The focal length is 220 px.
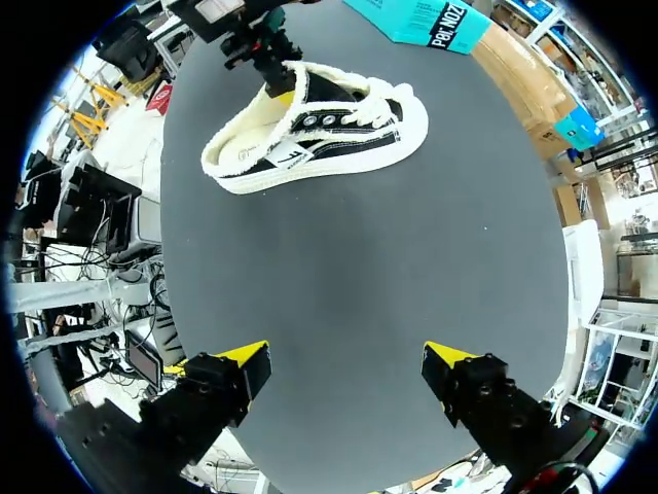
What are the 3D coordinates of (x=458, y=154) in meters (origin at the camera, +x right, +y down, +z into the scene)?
(0.164, -0.153, 0.249)

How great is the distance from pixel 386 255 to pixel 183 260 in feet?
0.81

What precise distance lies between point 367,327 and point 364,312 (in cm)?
1.8

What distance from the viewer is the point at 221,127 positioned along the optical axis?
22.2 centimetres

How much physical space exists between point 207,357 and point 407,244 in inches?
8.61

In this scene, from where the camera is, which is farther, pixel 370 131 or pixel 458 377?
pixel 370 131

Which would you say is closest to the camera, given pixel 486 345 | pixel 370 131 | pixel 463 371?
pixel 463 371

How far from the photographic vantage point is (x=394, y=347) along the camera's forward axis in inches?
9.13

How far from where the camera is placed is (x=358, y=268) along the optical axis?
0.759ft

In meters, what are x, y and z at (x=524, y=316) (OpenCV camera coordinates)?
(0.298, 0.088, 0.253)

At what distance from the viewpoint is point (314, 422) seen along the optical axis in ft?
0.72

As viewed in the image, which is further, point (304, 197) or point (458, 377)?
point (304, 197)

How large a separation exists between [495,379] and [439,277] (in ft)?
0.61

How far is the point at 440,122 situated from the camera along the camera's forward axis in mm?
249

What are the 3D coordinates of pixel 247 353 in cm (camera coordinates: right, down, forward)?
(-4.8, 4.6, 9.4)

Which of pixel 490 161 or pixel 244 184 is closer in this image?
pixel 244 184

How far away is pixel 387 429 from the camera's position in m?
0.23

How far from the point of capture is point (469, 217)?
0.806 ft

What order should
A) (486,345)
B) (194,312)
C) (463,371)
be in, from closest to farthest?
(463,371), (194,312), (486,345)

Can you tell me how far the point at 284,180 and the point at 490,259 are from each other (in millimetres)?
281

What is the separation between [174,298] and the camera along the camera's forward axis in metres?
0.21

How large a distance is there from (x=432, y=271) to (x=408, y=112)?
185 millimetres

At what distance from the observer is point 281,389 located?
219mm
